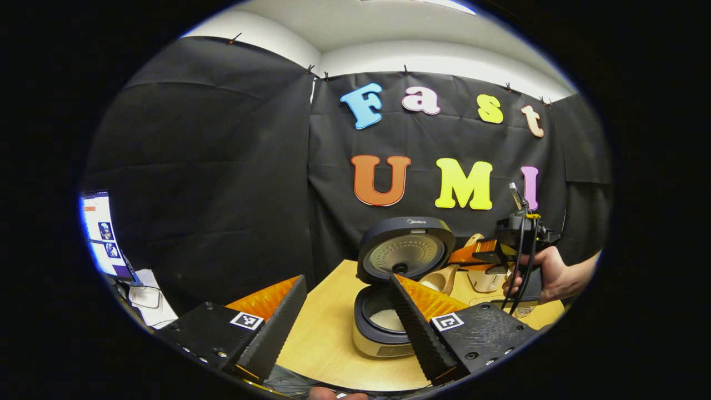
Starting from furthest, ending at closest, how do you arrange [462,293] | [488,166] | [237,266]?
[488,166] > [237,266] > [462,293]

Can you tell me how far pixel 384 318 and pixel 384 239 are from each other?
0.962ft

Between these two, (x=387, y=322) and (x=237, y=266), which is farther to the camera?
(x=237, y=266)

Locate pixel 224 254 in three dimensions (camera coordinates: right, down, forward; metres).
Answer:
(-0.595, 0.262, 0.614)

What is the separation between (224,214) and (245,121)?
496 millimetres

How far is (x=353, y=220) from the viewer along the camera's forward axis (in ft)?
3.26

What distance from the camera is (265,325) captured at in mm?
60

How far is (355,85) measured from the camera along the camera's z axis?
91.4 centimetres

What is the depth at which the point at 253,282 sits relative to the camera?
726 mm

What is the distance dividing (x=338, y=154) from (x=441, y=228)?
814mm

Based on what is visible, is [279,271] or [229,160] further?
[279,271]

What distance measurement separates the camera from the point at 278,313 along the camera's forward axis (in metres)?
0.08

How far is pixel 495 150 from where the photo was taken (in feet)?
2.43

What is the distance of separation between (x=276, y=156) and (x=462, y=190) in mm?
1008

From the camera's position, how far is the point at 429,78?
789 millimetres

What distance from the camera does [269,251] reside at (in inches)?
32.02

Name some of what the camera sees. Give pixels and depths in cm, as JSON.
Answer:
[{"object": "rice cooker", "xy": [383, 328], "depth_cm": 27.0}]

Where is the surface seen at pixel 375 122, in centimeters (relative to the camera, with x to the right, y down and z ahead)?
(12.1, -53.4, 93.0)
